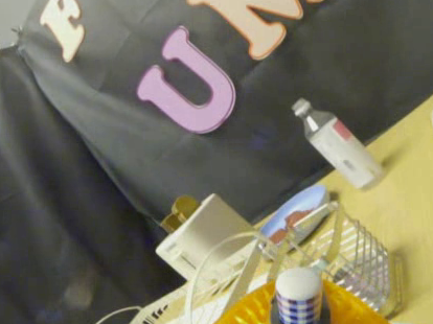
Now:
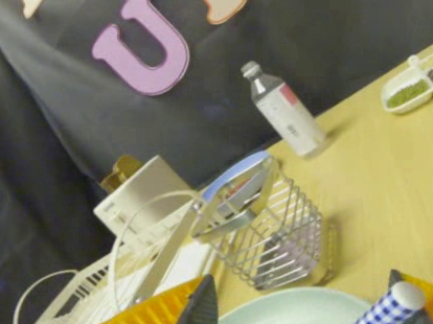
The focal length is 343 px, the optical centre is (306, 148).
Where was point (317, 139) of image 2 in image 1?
[373, 170]
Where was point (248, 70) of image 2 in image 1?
[299, 108]
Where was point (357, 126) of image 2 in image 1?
[411, 155]
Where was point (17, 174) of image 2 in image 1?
[72, 214]
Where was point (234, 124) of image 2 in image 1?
[285, 156]
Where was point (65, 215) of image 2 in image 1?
[125, 254]
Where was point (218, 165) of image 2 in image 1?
[273, 198]
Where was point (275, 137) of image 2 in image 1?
[329, 169]
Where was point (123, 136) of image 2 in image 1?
[177, 175]
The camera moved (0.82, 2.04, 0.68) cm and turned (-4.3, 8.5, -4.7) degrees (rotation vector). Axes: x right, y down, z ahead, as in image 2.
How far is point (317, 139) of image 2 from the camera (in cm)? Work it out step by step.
Same point in image 1: (373, 170)
Lens distortion: small
With the camera's turn undone = (373, 170) rotated by (4.3, -8.5, 4.7) degrees = (320, 147)
Disparity in y = 147 - 139 = 8 px, too small to triangulate
Depth ≈ 53.1 cm
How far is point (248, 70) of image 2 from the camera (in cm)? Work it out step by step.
Same point in image 1: (299, 108)
Lens distortion: too large to triangulate
Depth ≈ 51.5 cm
